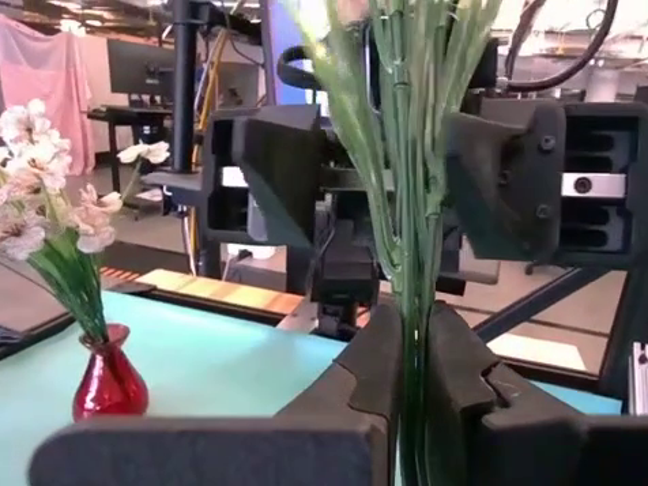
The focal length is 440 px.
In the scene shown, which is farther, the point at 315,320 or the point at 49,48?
the point at 49,48

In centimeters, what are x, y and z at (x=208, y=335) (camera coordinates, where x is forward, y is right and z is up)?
(62.3, -15.7, -12.8)

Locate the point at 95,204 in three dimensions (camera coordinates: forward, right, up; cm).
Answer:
(31.8, -15.6, 2.6)

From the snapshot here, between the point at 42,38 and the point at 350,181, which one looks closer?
the point at 350,181

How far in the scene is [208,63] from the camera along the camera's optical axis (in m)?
1.076

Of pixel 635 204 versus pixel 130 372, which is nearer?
pixel 635 204

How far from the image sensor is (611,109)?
0.507 feet

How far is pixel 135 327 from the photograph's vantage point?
25.46 inches

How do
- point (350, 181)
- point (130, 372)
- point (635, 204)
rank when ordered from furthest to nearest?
point (130, 372)
point (350, 181)
point (635, 204)

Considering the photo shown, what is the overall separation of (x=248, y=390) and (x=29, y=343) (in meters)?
0.303

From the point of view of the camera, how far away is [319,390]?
0.212 feet

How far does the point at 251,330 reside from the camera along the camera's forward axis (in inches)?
24.96

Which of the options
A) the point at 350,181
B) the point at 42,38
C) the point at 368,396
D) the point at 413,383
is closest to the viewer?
the point at 368,396

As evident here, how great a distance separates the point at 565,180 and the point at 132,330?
61.5 centimetres

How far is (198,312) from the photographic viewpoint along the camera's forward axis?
2.187 ft

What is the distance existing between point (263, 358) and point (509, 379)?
1.776 feet

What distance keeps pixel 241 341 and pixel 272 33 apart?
58.0 cm

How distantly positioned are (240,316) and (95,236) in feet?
1.301

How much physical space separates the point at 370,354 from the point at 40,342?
66.4 centimetres

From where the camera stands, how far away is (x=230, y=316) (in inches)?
27.63

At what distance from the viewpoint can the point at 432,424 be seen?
7.9 cm

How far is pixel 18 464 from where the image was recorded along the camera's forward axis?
1.366 feet

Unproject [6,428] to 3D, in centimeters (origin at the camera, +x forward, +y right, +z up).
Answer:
(45.9, -31.2, -18.3)
